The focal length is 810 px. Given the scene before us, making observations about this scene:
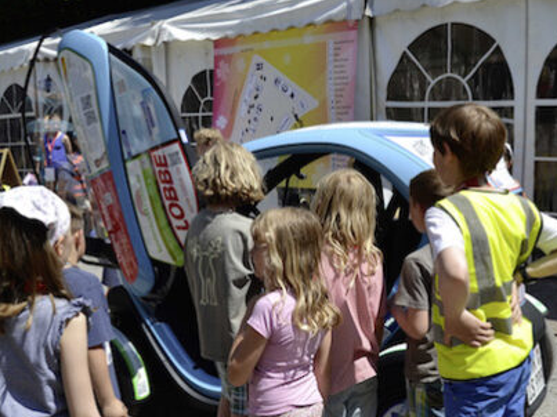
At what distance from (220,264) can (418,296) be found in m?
0.88

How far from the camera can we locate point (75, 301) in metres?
2.18

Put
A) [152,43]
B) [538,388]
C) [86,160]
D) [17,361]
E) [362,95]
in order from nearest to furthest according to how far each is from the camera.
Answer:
[17,361] < [538,388] < [86,160] < [362,95] < [152,43]

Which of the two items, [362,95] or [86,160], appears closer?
[86,160]

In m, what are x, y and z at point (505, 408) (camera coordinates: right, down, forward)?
(0.71, 0.62, 2.51)

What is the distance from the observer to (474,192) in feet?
7.87

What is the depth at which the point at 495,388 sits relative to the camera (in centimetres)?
241

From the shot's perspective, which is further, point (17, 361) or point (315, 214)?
point (315, 214)

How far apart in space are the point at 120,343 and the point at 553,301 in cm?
384

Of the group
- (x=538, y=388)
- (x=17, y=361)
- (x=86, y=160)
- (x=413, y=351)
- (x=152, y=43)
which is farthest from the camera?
(x=152, y=43)

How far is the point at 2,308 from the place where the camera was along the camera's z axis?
6.96 ft

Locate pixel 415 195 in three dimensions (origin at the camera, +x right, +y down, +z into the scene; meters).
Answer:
(0.48, -0.05, 2.84)

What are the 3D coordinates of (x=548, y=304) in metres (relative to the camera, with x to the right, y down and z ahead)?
(2.15, 0.77, 6.41)

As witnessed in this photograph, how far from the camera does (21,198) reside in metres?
2.15

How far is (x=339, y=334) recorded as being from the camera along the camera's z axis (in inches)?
117

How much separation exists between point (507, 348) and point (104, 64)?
2276 mm

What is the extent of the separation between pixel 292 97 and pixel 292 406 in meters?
6.64

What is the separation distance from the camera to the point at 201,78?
10.5 meters

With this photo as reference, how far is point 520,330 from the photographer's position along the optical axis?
98.6 inches

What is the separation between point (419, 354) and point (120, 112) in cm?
178

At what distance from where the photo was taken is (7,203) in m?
2.13

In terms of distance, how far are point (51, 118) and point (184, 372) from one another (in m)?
10.0

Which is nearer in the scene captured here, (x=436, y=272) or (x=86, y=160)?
(x=436, y=272)
